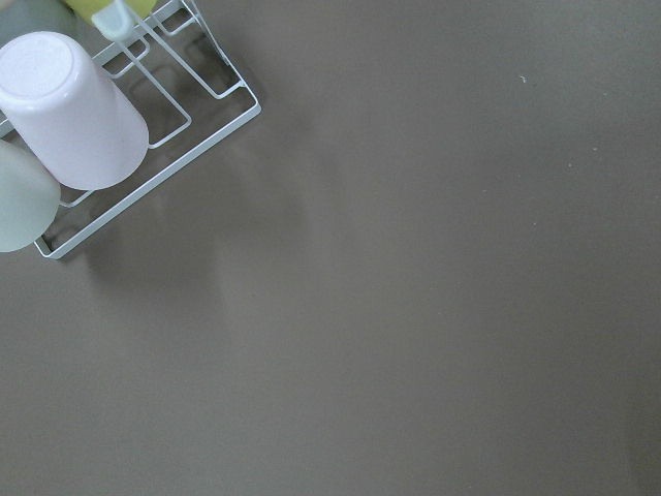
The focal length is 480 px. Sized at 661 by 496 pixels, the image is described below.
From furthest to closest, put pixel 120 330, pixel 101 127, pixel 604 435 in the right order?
pixel 120 330
pixel 604 435
pixel 101 127

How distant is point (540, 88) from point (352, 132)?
16.7 cm

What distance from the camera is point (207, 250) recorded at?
416mm

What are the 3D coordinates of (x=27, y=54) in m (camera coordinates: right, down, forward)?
(-0.173, -0.112, 0.272)

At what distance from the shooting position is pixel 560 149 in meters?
0.407

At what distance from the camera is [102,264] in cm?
42.1

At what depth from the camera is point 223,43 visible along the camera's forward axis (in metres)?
0.441

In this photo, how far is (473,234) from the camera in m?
0.403

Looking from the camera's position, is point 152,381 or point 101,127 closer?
point 101,127

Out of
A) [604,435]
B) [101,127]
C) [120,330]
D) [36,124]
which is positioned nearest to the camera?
[36,124]

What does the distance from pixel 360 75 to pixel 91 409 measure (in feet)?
1.212

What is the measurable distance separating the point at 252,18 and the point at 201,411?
35.2 cm

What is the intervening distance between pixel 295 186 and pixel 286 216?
2.8cm

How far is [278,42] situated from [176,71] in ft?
0.318

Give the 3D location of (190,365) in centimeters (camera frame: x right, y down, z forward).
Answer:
(-11.8, 9.6, 40.4)

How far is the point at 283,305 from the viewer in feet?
1.331

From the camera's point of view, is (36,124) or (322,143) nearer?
(36,124)

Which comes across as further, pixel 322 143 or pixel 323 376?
pixel 322 143

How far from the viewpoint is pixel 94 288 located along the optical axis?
0.418 m

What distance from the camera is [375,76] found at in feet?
1.401

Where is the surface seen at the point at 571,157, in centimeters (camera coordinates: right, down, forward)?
(20.3, -7.9, 40.6)

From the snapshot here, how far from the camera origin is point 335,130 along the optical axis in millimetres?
423

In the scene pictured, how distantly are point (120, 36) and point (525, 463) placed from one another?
1.343 ft
